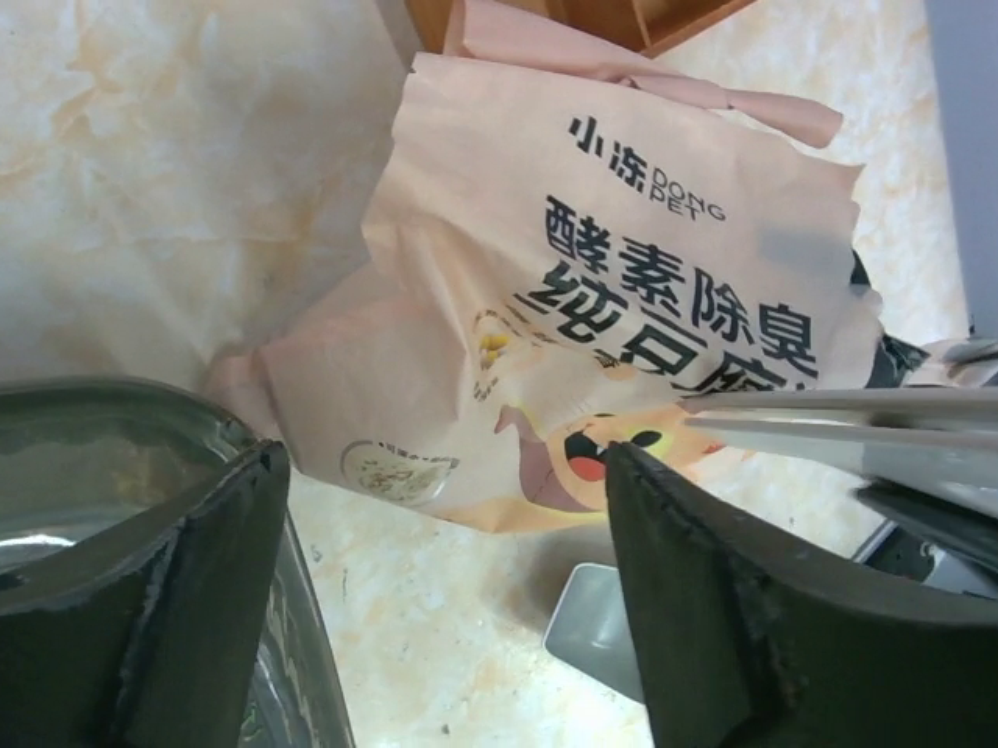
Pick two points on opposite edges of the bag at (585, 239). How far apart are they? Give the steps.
Actual size ≈ 20.1 cm
Edges: (494, 530), (643, 58)
Size in the image = √((643 - 494)² + (530 - 58)²) = 495 px
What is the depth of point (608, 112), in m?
0.210
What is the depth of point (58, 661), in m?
0.062
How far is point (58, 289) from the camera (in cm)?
26.3
